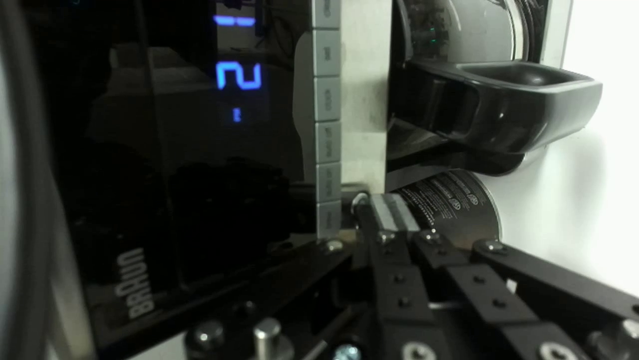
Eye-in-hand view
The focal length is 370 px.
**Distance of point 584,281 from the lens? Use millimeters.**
Approximately 107 mm

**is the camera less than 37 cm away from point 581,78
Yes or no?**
Yes

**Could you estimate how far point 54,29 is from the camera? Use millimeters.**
Approximately 87 mm

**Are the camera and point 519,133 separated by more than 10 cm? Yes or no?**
Yes

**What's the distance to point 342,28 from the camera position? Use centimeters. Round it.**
Approximately 14 cm

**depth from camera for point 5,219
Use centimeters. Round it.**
Approximately 9 cm

